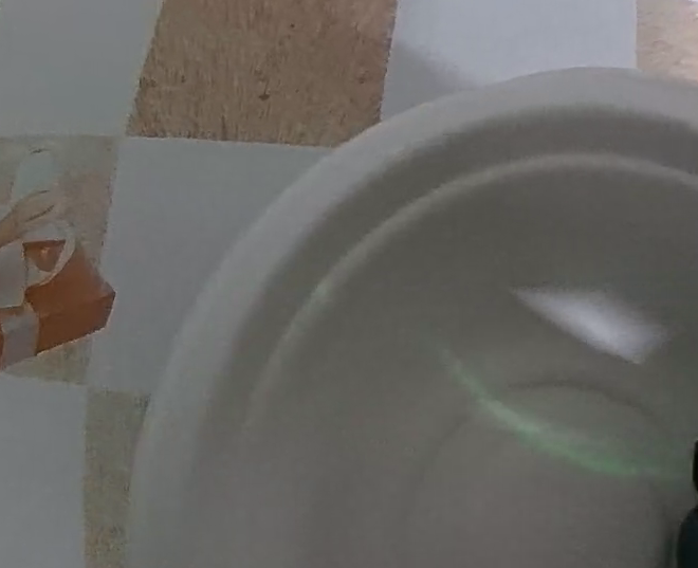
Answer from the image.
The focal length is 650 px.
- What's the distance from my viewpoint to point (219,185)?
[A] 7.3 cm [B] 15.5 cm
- [B] 15.5 cm
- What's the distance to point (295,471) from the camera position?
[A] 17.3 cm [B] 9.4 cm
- [B] 9.4 cm
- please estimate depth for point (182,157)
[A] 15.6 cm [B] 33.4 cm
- [A] 15.6 cm
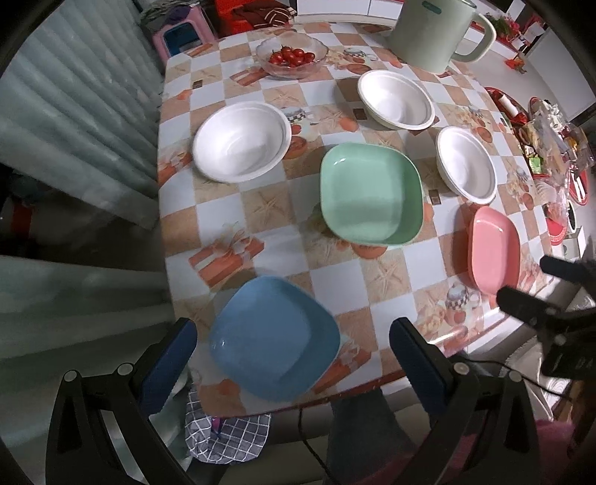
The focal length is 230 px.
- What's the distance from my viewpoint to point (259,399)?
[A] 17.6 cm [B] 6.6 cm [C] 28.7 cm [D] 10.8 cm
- [C] 28.7 cm
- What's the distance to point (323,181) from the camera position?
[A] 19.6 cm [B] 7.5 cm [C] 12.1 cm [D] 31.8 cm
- [D] 31.8 cm
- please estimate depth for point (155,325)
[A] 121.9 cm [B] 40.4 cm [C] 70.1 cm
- [C] 70.1 cm
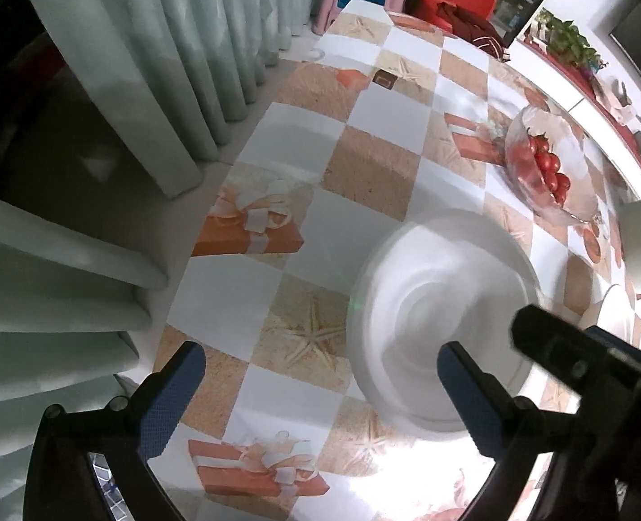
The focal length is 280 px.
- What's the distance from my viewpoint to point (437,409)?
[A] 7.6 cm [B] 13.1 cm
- [B] 13.1 cm
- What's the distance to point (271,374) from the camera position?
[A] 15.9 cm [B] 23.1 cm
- [A] 15.9 cm
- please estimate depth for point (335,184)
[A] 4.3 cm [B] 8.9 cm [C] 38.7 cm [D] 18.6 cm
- [D] 18.6 cm
